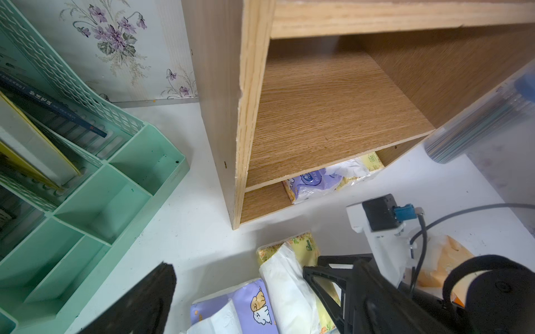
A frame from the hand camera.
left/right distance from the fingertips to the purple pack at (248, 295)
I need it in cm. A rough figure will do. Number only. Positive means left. 2
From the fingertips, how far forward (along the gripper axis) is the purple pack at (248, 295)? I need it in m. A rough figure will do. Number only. 0.09
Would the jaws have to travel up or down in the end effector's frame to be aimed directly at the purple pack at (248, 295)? down
